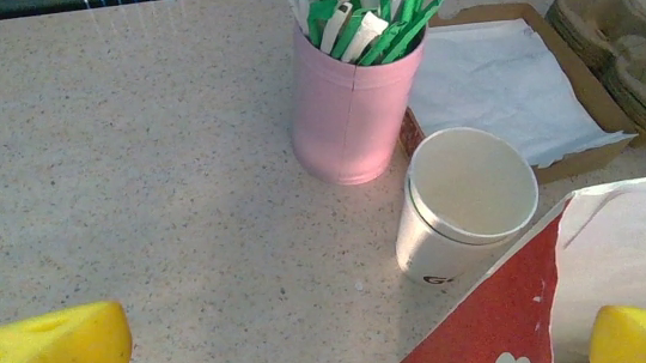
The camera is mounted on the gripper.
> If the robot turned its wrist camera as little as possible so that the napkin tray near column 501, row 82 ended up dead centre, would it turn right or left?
Right
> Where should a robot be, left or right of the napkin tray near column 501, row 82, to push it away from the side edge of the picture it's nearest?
Right
